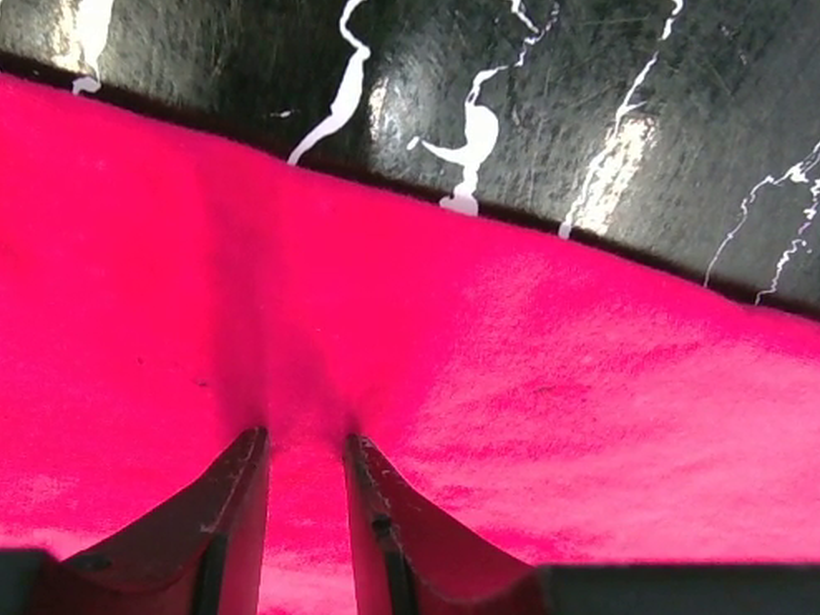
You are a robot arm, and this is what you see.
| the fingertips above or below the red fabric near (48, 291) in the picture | Below. |
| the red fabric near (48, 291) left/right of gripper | Left. |
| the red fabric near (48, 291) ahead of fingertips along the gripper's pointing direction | 1 cm. |
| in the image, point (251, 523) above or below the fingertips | Below. |
